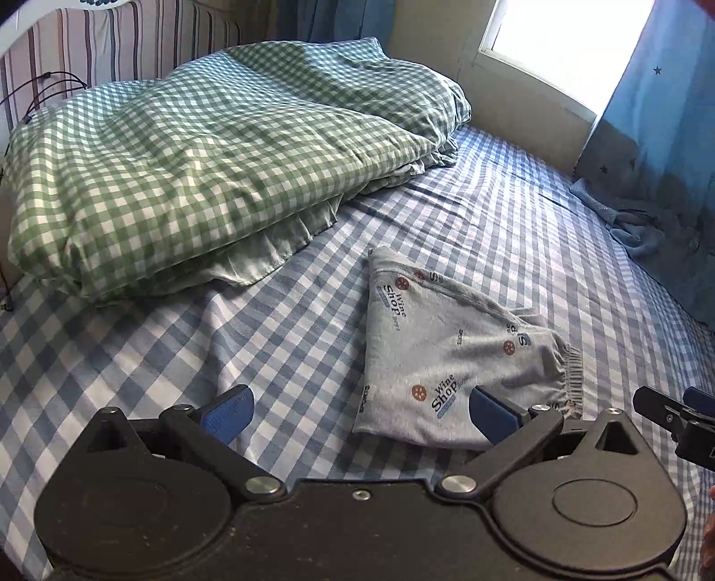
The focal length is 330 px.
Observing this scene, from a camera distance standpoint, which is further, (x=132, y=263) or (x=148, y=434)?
(x=132, y=263)

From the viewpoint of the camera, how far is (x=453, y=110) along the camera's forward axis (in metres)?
0.648

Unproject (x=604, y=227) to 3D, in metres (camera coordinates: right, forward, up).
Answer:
(0.754, 0.819, 0.254)

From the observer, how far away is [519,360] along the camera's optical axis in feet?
1.191

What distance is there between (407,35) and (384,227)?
94.3 cm

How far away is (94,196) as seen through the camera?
22.7 cm

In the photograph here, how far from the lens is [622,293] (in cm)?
60.5

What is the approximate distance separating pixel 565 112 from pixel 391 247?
99.7 cm

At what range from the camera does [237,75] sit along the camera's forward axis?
558 mm

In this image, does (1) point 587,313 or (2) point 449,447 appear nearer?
(2) point 449,447

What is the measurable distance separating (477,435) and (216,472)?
0.976ft

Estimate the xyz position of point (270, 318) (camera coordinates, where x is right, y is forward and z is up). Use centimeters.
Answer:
(-10.3, 36.7, -1.0)

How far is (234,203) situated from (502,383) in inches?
14.27

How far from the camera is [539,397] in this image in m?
0.340

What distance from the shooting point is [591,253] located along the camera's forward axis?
2.221ft

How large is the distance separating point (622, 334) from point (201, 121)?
82.5 cm

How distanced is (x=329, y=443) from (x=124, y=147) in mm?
433

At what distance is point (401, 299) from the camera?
1.268 feet

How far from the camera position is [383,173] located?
0.518 m

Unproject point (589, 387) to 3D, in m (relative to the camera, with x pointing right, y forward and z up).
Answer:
(0.339, 0.406, -0.116)

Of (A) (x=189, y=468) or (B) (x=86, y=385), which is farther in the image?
(B) (x=86, y=385)

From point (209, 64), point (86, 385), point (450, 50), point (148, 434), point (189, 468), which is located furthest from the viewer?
point (450, 50)

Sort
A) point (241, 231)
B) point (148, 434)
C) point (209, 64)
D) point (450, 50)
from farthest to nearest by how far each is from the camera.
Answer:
point (450, 50) → point (209, 64) → point (241, 231) → point (148, 434)
